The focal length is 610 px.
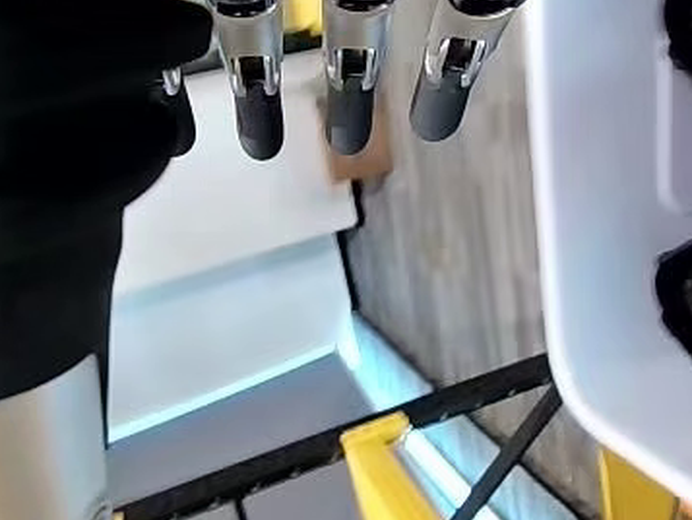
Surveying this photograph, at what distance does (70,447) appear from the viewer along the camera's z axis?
68 mm

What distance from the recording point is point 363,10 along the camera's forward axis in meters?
0.13

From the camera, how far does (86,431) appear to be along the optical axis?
0.07m

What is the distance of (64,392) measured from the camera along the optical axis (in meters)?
0.07

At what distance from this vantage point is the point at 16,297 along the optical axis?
0.183ft

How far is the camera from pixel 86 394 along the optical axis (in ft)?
0.22

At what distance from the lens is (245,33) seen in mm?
137

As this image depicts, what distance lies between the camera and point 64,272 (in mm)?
58
